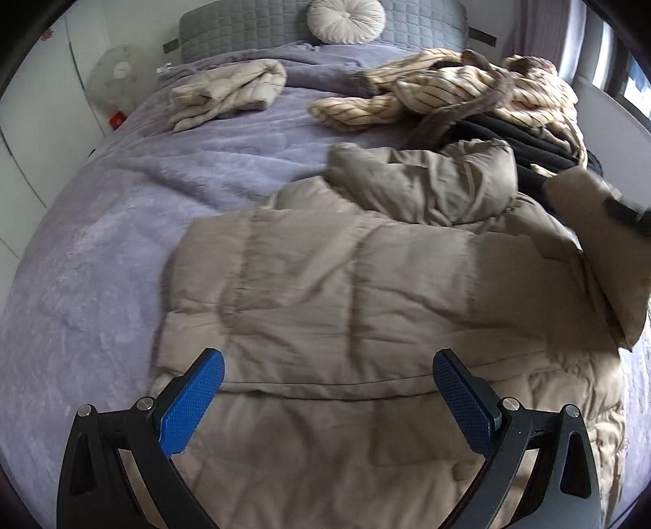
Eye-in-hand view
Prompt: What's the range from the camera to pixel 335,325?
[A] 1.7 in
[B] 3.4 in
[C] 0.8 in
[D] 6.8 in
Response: [D] 6.8 in

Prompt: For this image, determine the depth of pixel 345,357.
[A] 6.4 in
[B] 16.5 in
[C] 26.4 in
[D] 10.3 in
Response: [A] 6.4 in

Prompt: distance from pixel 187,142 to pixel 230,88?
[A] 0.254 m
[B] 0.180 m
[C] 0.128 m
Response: [B] 0.180 m

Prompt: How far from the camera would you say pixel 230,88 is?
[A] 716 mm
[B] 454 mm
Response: [B] 454 mm

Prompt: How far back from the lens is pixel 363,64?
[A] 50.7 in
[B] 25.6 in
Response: [B] 25.6 in

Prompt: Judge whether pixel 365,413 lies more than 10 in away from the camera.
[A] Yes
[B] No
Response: [B] No

